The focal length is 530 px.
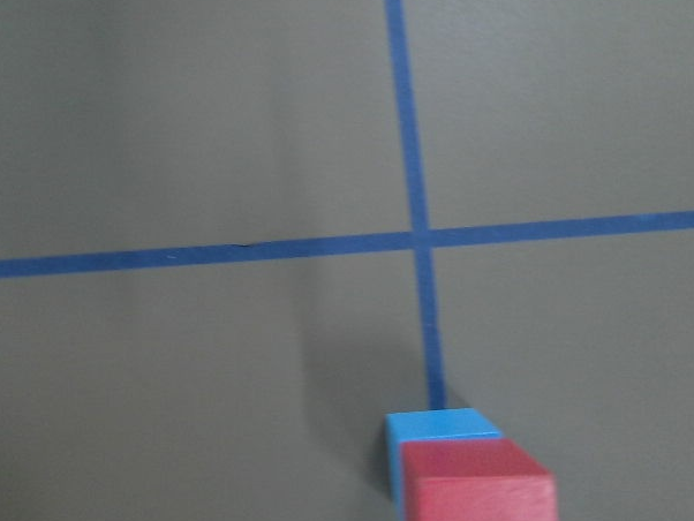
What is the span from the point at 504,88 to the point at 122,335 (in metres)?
0.248

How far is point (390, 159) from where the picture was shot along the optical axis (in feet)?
0.964

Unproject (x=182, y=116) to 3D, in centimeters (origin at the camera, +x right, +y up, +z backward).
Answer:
(-9.0, 7.8, -29.2)

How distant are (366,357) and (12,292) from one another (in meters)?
0.194

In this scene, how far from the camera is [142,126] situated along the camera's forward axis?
29.1cm

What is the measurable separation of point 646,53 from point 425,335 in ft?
0.657

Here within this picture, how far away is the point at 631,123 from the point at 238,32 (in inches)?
8.78

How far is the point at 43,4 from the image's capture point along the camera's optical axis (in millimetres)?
292

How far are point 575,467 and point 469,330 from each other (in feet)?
0.307

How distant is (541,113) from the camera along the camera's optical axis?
0.972 feet

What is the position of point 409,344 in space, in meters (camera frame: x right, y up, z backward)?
(0.034, -0.045, -0.290)

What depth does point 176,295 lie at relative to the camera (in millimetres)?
289

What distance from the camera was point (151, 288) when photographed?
0.946 ft

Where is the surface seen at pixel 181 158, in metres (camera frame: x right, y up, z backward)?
(-0.090, 0.056, -0.291)

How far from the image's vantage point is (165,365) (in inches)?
11.30

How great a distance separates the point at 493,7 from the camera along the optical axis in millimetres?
298

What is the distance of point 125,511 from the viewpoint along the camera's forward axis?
28.4 centimetres
